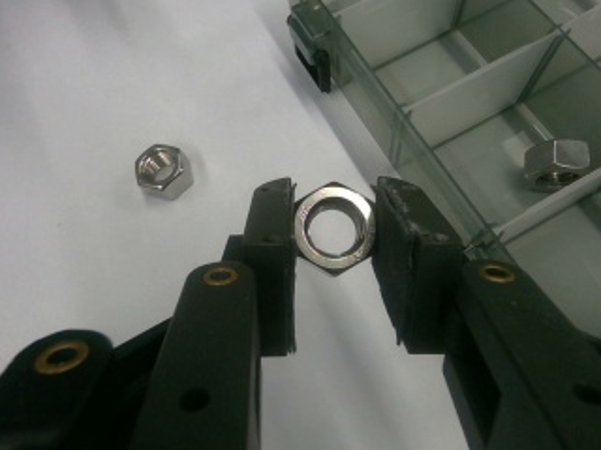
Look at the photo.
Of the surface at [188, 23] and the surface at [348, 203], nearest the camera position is the surface at [348, 203].
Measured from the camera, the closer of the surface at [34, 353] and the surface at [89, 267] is the surface at [34, 353].
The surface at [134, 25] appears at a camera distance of 21.6 centimetres.
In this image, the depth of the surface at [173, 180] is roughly 17.0 centimetres.
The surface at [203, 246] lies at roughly 17.0 centimetres from the camera.
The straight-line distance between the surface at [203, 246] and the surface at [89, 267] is 5.1 centimetres.
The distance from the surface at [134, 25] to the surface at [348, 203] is 18.6 centimetres.
